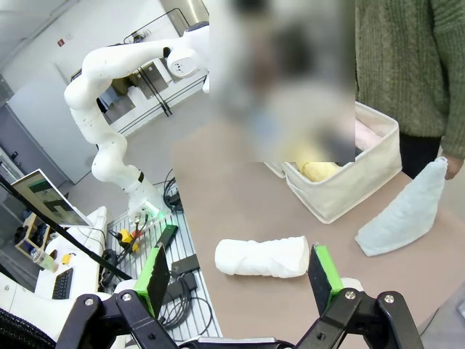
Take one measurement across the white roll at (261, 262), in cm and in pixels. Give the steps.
Physical span ≈ 7.4 cm
Edge pixels: (261, 242), (262, 275)
Span in pixels = √((262 - 261)² + (275 - 242)²) = 33 px
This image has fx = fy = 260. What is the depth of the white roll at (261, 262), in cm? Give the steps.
Distance = focal length × physical span / span in pixels = 260 × 7.4 / 33 = 58.3 cm
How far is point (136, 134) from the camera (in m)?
4.265
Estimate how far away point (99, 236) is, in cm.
116.5
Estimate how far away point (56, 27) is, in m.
2.873
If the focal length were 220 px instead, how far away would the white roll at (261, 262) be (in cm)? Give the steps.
Distance = focal length × physical span / span in pixels = 220 × 7.4 / 33 = 49.3 cm
